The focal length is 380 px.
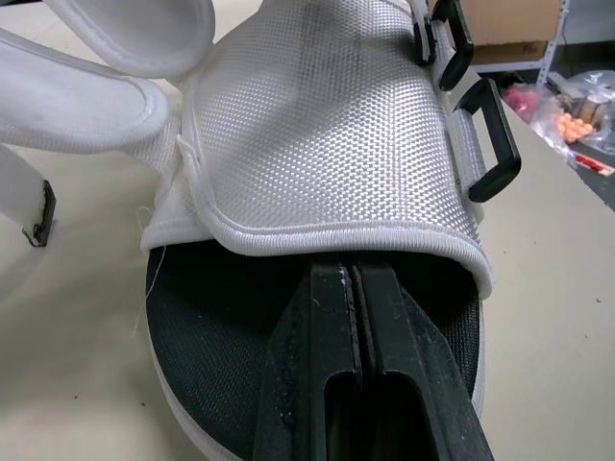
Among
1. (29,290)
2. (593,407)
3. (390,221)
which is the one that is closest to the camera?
(390,221)

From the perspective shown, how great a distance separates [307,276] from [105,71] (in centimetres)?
10.0

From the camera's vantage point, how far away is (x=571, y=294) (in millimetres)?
135

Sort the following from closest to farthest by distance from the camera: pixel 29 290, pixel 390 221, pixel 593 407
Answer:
pixel 390 221
pixel 593 407
pixel 29 290

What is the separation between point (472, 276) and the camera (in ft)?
0.33

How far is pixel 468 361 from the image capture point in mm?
94

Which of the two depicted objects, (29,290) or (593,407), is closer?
(593,407)

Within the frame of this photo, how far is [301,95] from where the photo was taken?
0.348 ft

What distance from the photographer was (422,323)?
6.7 centimetres

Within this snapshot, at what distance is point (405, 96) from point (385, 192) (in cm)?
3.8

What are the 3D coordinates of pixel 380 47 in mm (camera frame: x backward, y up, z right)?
(-114, 55, 21)

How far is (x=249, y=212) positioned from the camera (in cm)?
9.0

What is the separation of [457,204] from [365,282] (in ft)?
0.13

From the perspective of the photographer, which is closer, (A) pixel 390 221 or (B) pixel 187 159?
(A) pixel 390 221

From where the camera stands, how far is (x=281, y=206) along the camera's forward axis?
0.284ft

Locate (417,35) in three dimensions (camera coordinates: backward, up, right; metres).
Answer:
(-0.122, 0.063, 0.034)

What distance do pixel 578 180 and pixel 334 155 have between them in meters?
0.14

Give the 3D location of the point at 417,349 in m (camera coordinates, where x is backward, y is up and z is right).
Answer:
(-0.060, -0.019, 0.017)

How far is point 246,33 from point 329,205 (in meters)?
0.08

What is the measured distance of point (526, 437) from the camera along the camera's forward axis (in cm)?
10.5

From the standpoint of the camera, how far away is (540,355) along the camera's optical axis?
12.1 centimetres

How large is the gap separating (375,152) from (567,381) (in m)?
0.09

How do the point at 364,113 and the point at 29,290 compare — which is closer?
the point at 364,113
